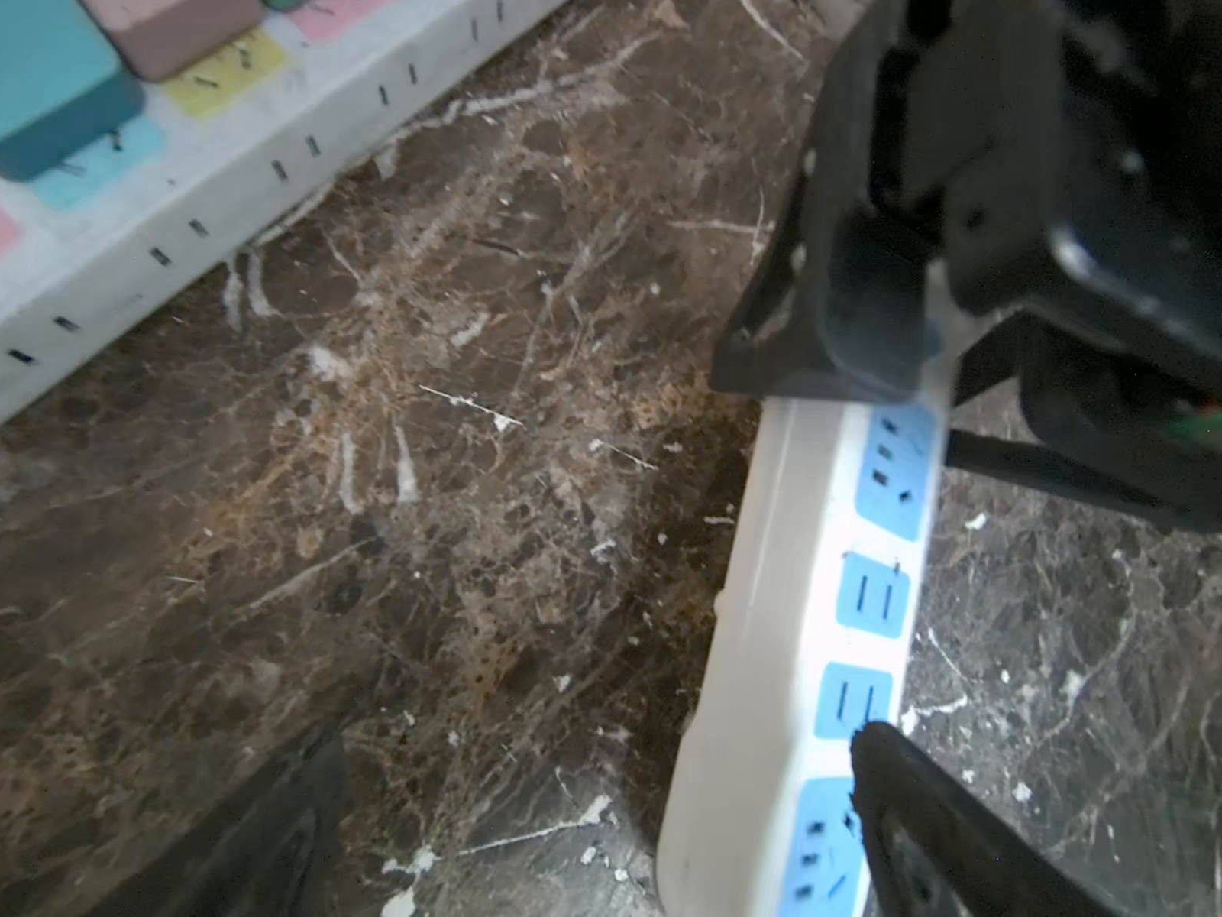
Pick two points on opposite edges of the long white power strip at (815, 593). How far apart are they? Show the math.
Actual span ≈ 4.6 cm
Endpoints: (727, 578), (914, 611)
Span in pixels = √((914 − 727)² + (611 − 578)²) = 190 px
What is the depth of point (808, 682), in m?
0.110
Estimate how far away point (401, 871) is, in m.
0.137
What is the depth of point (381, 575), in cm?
15.3
